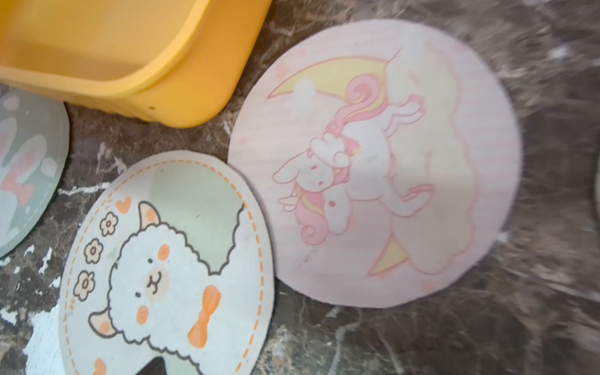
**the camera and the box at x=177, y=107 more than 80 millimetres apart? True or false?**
true

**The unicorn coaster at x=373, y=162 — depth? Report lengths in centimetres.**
16.9 centimetres

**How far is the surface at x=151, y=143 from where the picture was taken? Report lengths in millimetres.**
220 millimetres

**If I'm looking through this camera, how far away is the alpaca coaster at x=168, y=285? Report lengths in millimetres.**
182 millimetres

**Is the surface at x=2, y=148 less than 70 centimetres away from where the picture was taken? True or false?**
true

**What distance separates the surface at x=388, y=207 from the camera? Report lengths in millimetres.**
160 millimetres

